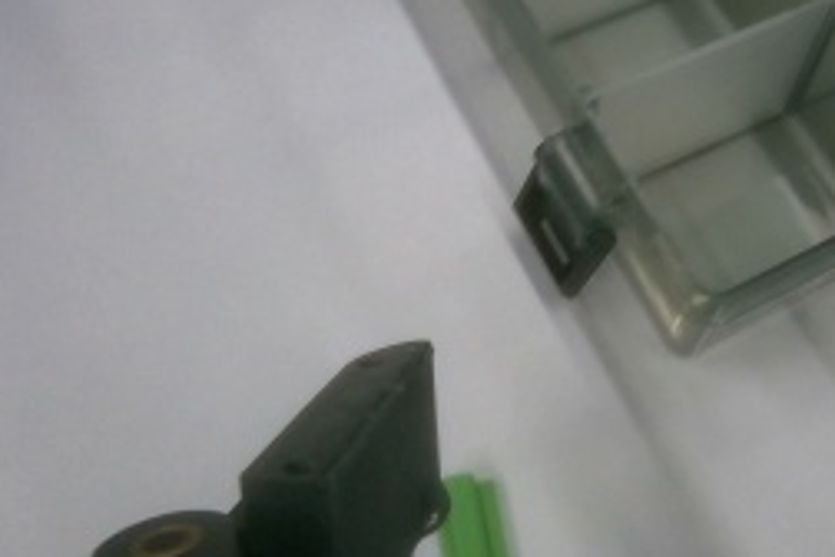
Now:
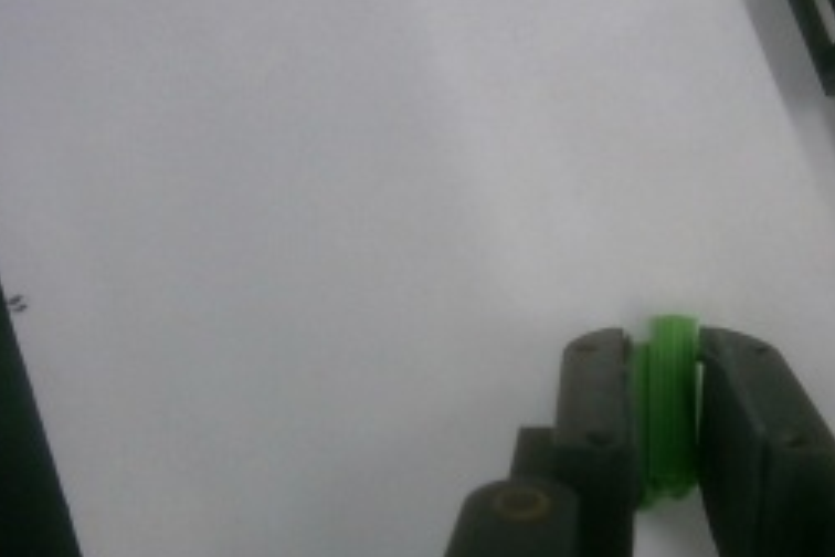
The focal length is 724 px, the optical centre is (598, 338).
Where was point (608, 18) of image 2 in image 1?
[417, 266]
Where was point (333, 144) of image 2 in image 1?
[221, 374]
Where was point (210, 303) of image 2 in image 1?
[124, 506]
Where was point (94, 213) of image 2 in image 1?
[30, 449]
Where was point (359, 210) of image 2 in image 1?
[243, 420]
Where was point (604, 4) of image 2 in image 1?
[414, 257]
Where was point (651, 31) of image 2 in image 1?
[448, 271]
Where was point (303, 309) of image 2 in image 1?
[200, 500]
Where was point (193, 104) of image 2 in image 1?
[113, 358]
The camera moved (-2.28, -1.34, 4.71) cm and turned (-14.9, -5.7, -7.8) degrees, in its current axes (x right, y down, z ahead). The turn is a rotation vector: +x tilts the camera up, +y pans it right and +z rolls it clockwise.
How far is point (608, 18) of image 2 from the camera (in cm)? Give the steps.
Match in image 1: (417, 266)
Lens distortion: small
Corrected for the turn = (417, 266) rotated by (14.9, 5.7, 7.8) degrees = (508, 49)
Disparity in x = 508 - 608 = -100 px
Pixels from centre = 508 - 598 = -90 px
Depth = (focal length × move right - pixels from centre × move ahead) / disparity = (724 × (-2.28) - (-90) × 4.71) / (-100) = (-1650.72 - (-423.9)) / (-100) = -1226.82 / (-100) = 12.3 cm
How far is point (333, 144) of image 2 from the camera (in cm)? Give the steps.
Match in image 1: (221, 374)
Lens distortion: small
Corrected for the turn = (221, 374) rotated by (14.9, 5.7, 7.8) degrees = (310, 140)
Disparity in x = 310 - 333 = -23 px
Pixels from centre = 310 - 598 = -288 px
Depth = (focal length × move right - pixels from centre × move ahead) / disparity = (724 × (-2.28) - (-288) × 4.71) / (-23) = (-1650.72 - (-1356.48)) / (-23) = -294.24 / (-23) = 12.8 cm
